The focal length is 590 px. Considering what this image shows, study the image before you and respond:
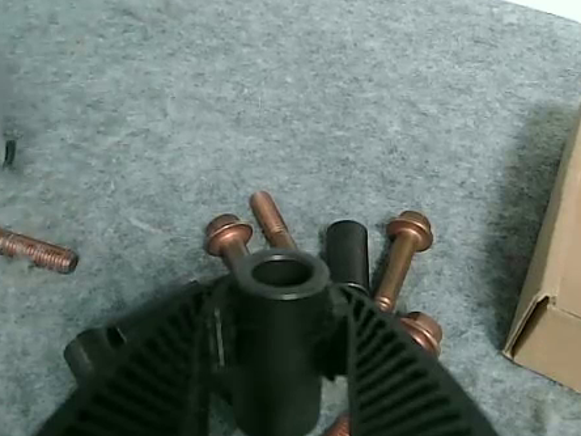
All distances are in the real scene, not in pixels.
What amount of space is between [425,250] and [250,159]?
9.4 centimetres

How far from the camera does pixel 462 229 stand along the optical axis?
0.855 feet

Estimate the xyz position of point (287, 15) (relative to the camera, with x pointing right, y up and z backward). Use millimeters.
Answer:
(-2, 131, -375)

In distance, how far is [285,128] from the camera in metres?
0.299

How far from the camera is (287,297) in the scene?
115mm

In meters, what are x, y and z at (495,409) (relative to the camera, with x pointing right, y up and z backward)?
(0.071, -0.066, -0.207)

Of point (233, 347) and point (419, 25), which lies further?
point (419, 25)

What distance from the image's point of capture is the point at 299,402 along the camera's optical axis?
0.426 ft

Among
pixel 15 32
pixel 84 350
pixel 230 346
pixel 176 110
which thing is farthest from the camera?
pixel 15 32

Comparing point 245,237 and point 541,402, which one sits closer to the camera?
point 541,402

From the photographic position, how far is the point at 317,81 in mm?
328

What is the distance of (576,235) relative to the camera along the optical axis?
26.1cm

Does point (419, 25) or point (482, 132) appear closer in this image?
point (482, 132)

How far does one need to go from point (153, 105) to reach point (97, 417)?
9.41 inches

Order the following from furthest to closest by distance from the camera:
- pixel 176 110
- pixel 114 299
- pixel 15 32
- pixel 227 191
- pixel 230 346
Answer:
1. pixel 15 32
2. pixel 176 110
3. pixel 227 191
4. pixel 114 299
5. pixel 230 346

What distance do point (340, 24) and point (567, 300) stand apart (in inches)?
8.75

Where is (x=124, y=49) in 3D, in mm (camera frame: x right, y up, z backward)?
(-94, 96, -336)

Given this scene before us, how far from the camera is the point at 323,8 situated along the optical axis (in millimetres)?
384

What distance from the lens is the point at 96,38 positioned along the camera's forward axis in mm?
341

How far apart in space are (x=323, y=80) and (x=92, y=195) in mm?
143

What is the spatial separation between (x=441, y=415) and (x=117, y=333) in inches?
5.62

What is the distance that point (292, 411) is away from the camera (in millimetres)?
130

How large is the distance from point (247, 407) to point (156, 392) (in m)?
0.043
